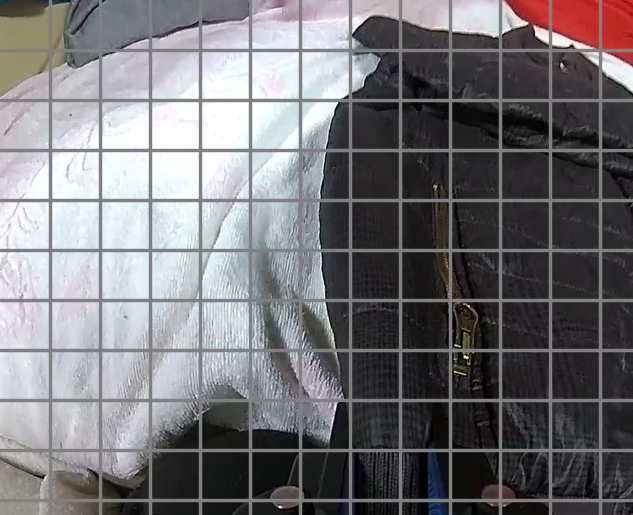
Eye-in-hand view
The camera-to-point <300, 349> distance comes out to 21 centimeters.
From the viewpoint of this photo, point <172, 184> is 29 centimeters away.
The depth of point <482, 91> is 30 centimeters.
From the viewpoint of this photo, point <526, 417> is 15 centimeters away.
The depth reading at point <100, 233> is 26 centimeters.
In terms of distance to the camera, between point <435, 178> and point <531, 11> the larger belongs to point <531, 11>.
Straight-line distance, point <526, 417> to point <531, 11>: 89 centimeters.
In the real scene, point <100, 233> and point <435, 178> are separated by 22 centimeters, point to point.
